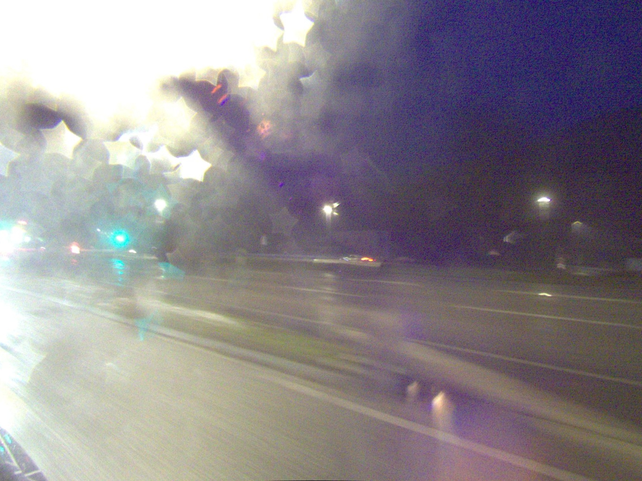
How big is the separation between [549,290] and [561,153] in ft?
33.3

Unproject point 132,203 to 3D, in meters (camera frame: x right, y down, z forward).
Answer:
(-4.87, -0.91, 10.27)

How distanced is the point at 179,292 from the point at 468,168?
1806 cm

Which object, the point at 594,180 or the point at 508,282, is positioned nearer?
the point at 508,282

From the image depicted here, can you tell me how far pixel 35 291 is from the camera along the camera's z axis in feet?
37.7

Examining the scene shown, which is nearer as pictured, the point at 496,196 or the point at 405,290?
the point at 405,290

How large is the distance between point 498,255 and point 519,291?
1753 inches

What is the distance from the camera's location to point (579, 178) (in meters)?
18.7

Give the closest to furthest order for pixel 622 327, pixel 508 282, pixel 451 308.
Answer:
pixel 622 327
pixel 451 308
pixel 508 282

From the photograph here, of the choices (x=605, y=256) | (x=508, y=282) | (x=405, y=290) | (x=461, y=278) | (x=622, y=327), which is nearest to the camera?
(x=622, y=327)

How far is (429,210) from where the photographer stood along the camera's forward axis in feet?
80.7

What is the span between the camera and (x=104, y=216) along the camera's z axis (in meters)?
9.72

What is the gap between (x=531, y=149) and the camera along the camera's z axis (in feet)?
72.6

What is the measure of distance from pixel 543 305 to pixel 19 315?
11.3 metres

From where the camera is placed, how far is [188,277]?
58.1 feet

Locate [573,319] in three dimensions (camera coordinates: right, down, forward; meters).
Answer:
(4.57, 1.40, 7.31)

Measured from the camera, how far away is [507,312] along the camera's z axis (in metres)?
8.22

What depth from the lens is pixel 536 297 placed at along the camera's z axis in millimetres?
10390

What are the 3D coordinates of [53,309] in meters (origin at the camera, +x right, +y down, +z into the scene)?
(-6.22, 1.57, 9.28)

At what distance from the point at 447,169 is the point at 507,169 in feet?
13.5

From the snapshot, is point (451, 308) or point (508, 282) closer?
point (451, 308)

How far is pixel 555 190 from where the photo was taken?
19297 millimetres

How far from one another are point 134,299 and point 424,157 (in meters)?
16.9
